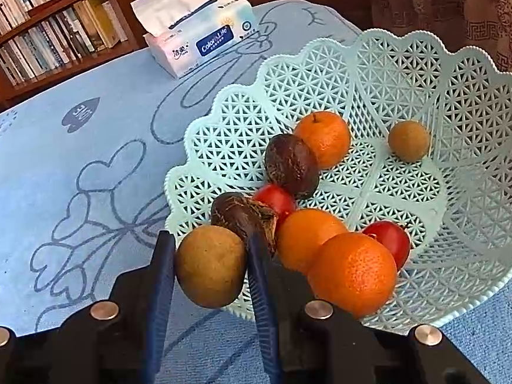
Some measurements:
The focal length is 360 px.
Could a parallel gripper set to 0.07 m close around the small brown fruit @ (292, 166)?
yes
